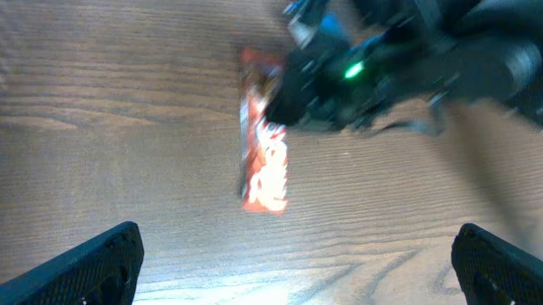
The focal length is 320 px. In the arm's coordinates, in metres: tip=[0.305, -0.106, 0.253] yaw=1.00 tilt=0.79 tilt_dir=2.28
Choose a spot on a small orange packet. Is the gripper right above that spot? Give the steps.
Small orange packet: at (264, 146)
Spot straight below the gripper: (222, 228)
Gap right in the image: about 0.039 m
Gap up in the image: about 0.091 m
Image right, in the arm's axes = (cos(yaw), sin(yaw)) = (cos(1.00), sin(1.00)) = (0.540, 0.841)
Image up, in the arm's axes = (-sin(yaw), cos(yaw)) = (-0.841, 0.540)
Move = gap right * image right + gap up * image up = 0.039 * (0.540, 0.841) + 0.091 * (-0.841, 0.540) = (-0.055, 0.082) m
Goal = tip + move = (0.305, -0.106) + (-0.055, 0.082) = (0.250, -0.024) m
Length of the move = sqrt((-0.055)^2 + 0.082^2) = 0.099 m
Lined up (within 0.02 m)? 0.099 >= 0.02, so no
